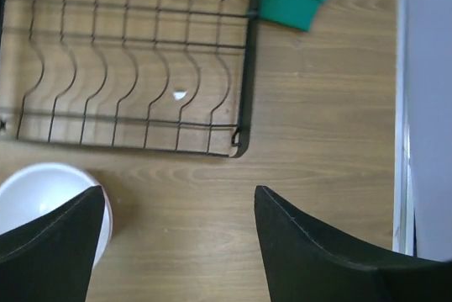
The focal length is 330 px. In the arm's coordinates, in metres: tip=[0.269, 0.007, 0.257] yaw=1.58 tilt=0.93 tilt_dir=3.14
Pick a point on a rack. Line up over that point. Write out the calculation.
Rack: at (115, 47)
Where the gripper would land: (182, 178)
Offset right in the picture: about -0.079 m
Offset up in the picture: about 0.158 m
Picture right, in the arm's axes = (cos(yaw), sin(yaw)) = (cos(1.58), sin(1.58)) = (-0.009, 1.000)
Picture up, in the arm's axes = (-sin(yaw), cos(yaw)) = (-1.000, -0.009)
Move = offset right * picture right + offset up * picture up = -0.079 * (-0.009, 1.000) + 0.158 * (-1.000, -0.009) = (-0.157, -0.080) m
Target = tip + move = (0.269, 0.007) + (-0.157, -0.080) = (0.112, -0.073) m
Distance to move = sqrt((-0.157)^2 + (-0.080)^2) = 0.176 m
Lined up before the move (within 0.02 m)? 0.176 >= 0.02, so no
